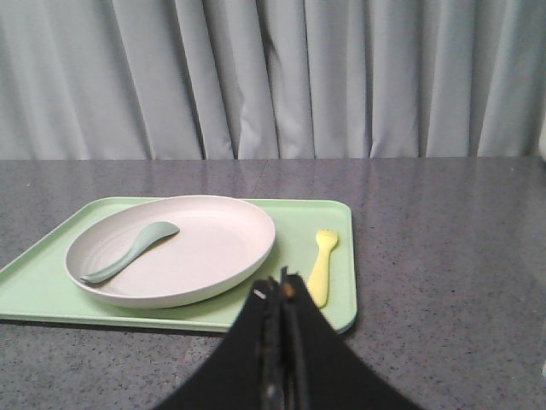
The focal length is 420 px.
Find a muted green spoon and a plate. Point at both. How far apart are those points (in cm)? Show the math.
Muted green spoon: pixel (156, 231), depth: about 51.3 cm
Plate: pixel (224, 239), depth: about 51.3 cm
Offset across the image: about 8.4 cm
Depth offset = 51.3 - 51.3 = 0.0 cm
Straight-line distance = sqrt(offset across the image^2 + depth offset^2) = sqrt(8.4^2 + 0.0^2) = 8.4 cm
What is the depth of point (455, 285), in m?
0.41
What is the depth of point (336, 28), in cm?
72.2
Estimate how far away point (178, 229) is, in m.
0.53
